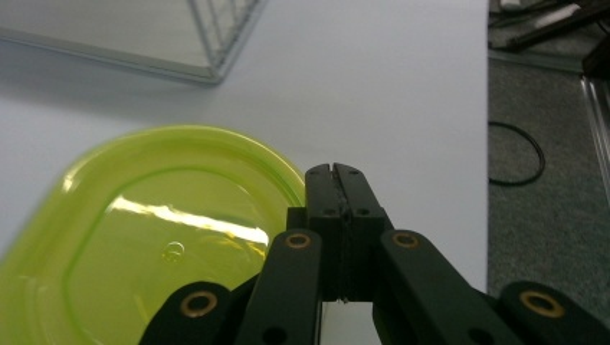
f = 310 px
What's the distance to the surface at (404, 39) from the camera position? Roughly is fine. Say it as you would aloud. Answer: two hundred forty-five millimetres
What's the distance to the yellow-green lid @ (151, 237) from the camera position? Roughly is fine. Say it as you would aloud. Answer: one hundred sixty-four millimetres
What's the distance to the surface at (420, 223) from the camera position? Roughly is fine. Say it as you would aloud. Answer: one hundred seventy-six millimetres
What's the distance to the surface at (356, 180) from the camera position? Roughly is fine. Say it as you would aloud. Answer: one hundred two millimetres
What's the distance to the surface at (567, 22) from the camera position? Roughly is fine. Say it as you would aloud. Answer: one thousand one hundred seventy-six millimetres
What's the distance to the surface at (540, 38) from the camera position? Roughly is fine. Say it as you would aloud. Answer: one thousand two hundred six millimetres
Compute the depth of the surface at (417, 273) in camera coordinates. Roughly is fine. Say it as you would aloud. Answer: sixty-two millimetres
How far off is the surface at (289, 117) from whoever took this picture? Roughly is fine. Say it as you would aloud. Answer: two hundred eleven millimetres
